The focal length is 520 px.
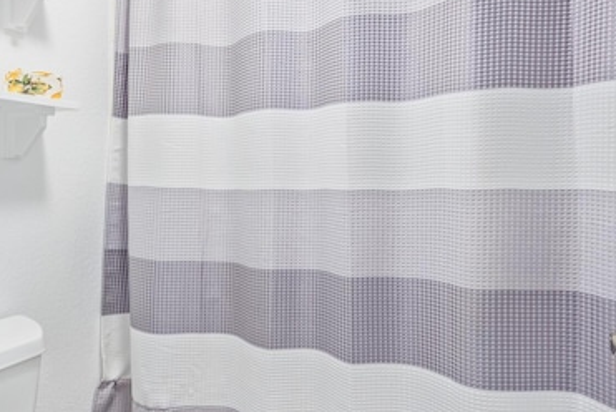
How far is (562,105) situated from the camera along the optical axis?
1.02m

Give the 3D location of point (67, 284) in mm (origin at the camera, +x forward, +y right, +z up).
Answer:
(1469, -687, -222)

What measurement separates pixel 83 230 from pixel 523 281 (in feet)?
3.92

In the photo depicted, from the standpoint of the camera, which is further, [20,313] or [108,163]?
[108,163]

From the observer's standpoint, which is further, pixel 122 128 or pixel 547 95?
pixel 122 128

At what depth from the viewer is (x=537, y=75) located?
103 centimetres

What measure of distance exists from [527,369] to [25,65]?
137 cm

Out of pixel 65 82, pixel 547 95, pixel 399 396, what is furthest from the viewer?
pixel 65 82

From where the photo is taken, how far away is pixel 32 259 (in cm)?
135

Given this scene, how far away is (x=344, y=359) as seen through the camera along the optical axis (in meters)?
1.26

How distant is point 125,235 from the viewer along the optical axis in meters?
1.60

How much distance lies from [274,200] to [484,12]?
667mm

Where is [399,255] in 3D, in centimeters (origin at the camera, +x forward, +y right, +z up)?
(121, 21, -11)

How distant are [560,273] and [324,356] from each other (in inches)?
22.8

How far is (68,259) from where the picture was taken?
4.83 ft

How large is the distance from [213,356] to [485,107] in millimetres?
979

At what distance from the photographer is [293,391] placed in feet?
4.44

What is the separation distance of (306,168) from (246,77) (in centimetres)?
31

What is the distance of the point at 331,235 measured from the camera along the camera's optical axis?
4.25 ft

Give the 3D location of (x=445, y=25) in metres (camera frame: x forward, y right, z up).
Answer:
(1.11, 0.30, 0.39)

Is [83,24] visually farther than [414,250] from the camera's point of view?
Yes

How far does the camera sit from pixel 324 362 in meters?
1.32

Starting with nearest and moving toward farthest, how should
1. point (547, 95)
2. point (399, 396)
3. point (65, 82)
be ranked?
point (547, 95) < point (399, 396) < point (65, 82)
